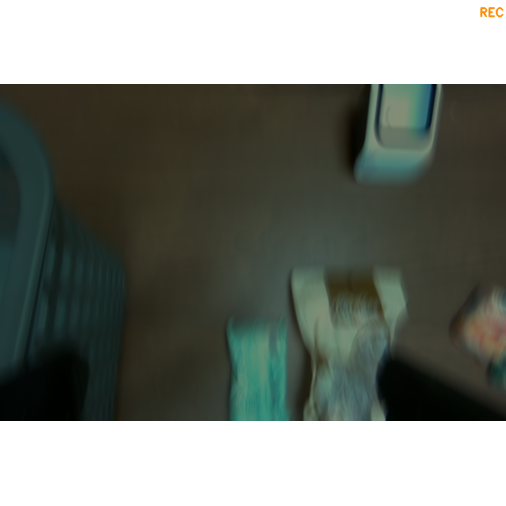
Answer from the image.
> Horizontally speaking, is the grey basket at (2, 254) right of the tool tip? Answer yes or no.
No
